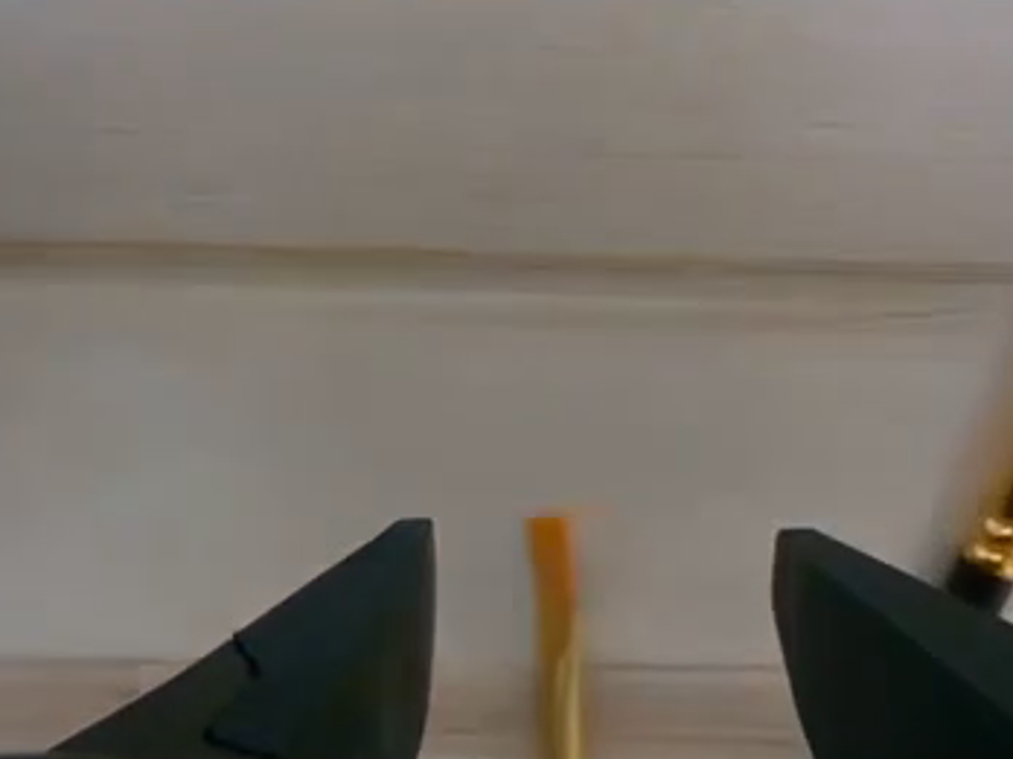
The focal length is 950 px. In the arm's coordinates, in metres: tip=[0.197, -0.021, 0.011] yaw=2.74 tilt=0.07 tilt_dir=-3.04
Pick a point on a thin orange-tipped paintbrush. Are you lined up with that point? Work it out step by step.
Thin orange-tipped paintbrush: pixel (557, 696)
Going straight down, the gripper lands at: (593, 514)
Gap right in the image ~ -0.005 m
Gap up in the image ~ -0.027 m
Image right, in the arm's axes = (cos(yaw), sin(yaw)) = (cos(2.74), sin(2.74)) = (-0.920, 0.391)
Image up, in the arm's axes = (-sin(yaw), cos(yaw)) = (-0.391, -0.920)
Move = gap right * image right + gap up * image up = -0.005 * (-0.920, 0.391) + (-0.027) * (-0.391, -0.920) = (0.015, 0.023) m
New position = tip + move = (0.197, -0.021) + (0.015, 0.023) = (0.212, 0.002) m
Distance to move = sqrt(0.015**2 + 0.023**2) = 0.027 m
Lined up (within 0.02 m)? 0.027 >= 0.02, so no
